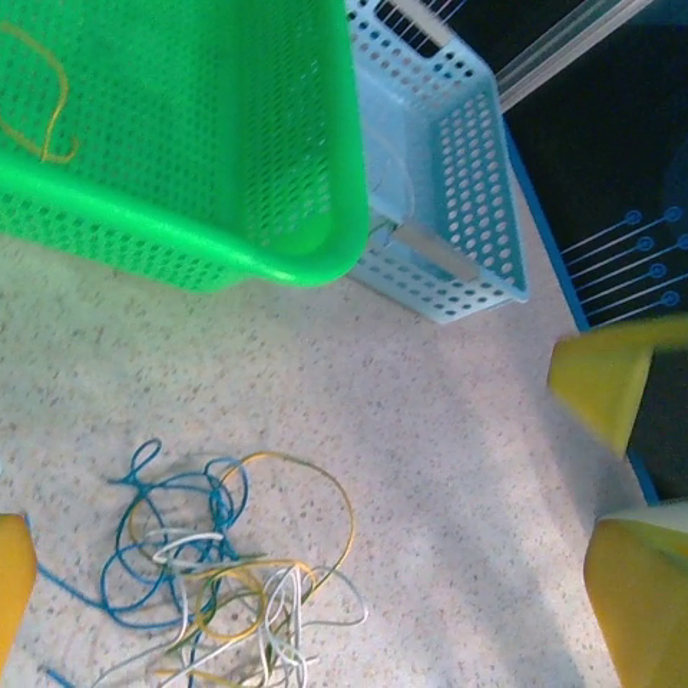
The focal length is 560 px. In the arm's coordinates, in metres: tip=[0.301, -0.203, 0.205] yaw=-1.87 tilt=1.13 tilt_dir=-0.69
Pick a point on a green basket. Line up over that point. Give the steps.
Green basket: at (215, 172)
Going straight down, the gripper lands at: (10, 605)
Offset right in the picture: about 0.062 m
Offset up in the picture: about 0.275 m
Picture right, in the arm's axes = (cos(yaw), sin(yaw)) = (cos(-1.87), sin(-1.87)) = (-0.295, -0.956)
Picture up, in the arm's axes = (-sin(yaw), cos(yaw)) = (0.956, -0.295)
Move = offset right * picture right + offset up * picture up = 0.062 * (-0.295, -0.956) + 0.275 * (0.956, -0.295) = (0.245, -0.140) m
Target = tip + move = (0.301, -0.203) + (0.245, -0.140) = (0.546, -0.343) m
Distance to move = sqrt(0.245^2 + (-0.140)^2) = 0.282 m
Lined up to begin with (within 0.02 m)? 0.282 >= 0.02, so no
